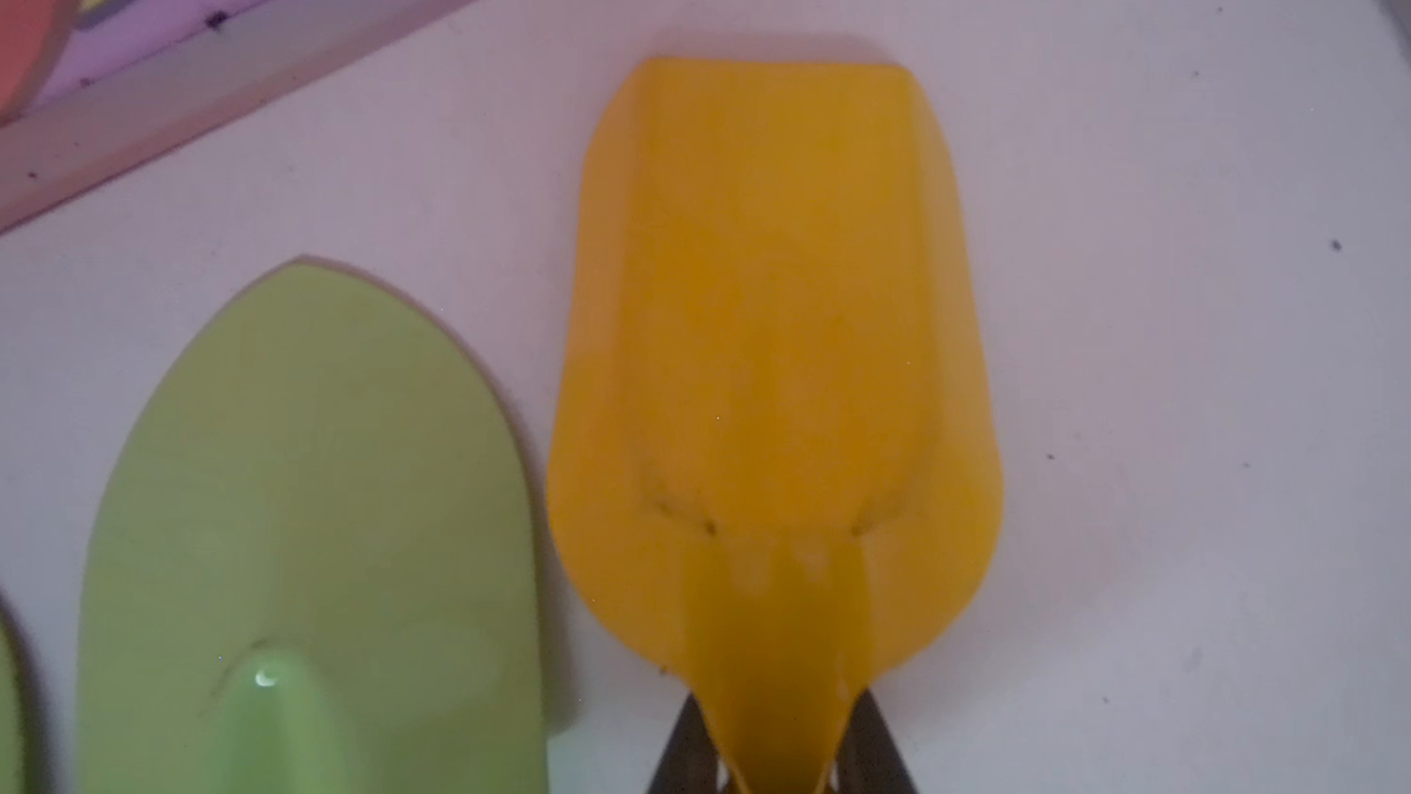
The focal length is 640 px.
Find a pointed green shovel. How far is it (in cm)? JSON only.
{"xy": [313, 721], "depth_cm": 9.4}
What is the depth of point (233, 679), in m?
0.096
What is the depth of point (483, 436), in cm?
10.9
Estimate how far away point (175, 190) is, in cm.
12.1
